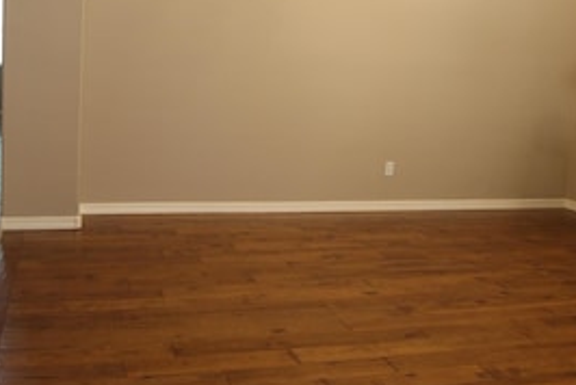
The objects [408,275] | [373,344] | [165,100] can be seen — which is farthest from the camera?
[165,100]

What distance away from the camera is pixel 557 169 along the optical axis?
18.8ft

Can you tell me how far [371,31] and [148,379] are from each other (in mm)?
3406

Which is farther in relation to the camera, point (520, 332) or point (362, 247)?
point (362, 247)

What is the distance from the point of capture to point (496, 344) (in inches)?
114

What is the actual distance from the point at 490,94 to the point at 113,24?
3.13m

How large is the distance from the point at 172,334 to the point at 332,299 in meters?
0.90

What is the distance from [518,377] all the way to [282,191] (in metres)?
2.56

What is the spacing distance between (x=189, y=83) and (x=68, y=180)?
3.64 ft

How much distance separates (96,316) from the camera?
111 inches

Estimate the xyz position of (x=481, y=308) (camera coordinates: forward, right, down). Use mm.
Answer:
(3316, 952, 563)

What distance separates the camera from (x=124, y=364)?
2.43 m

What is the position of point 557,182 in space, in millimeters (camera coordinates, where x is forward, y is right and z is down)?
(5762, 2333, -116)

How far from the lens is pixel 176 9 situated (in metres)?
4.30

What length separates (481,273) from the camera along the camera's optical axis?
385cm

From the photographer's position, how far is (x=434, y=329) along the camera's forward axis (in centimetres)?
300

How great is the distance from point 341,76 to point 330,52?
0.21 m

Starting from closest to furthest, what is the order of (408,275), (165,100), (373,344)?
(373,344) → (408,275) → (165,100)

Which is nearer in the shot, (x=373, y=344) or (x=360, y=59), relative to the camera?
(x=373, y=344)

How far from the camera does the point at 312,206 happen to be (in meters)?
4.99

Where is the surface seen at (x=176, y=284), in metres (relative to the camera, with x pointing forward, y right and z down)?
(3.28, -0.60, 0.47)

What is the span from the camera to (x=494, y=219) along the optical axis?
205 inches
